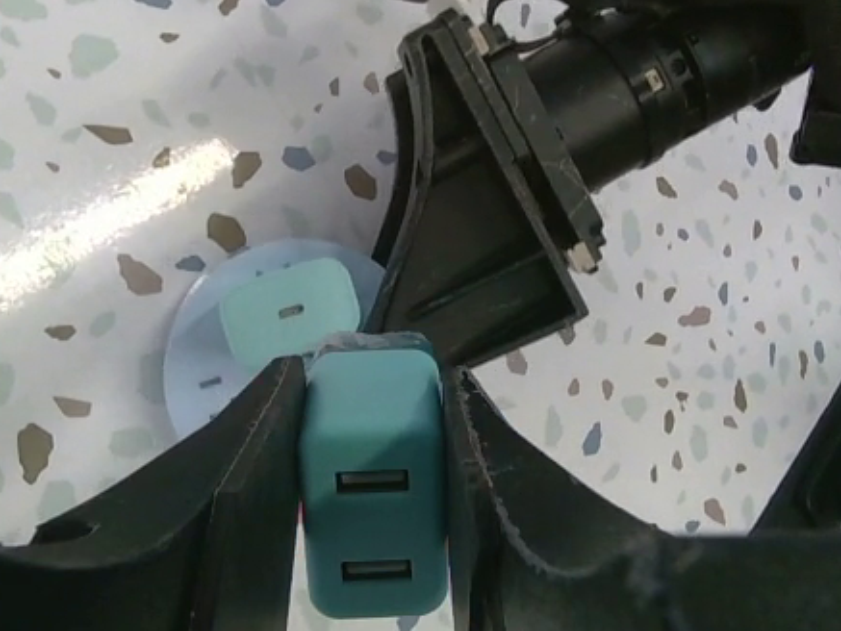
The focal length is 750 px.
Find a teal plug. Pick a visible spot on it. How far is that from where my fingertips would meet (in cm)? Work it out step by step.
Where the fingertips would meet: at (373, 376), depth ≈ 14.8 cm
Teal plug: at (374, 420), depth ≈ 12.3 cm
Forward = object depth - fingertip depth = 12.3 - 14.8 = -2.5 cm
Right of the fingertips ≈ 0.2 cm
Down from the fingertips ≈ 0.3 cm
Straight-line distance = √(forward² + right² + down²) = √((-2.5)² + 0.2² + 0.3²) = 2.5 cm
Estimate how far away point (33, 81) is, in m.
0.290
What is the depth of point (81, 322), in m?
0.284
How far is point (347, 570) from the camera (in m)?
0.127
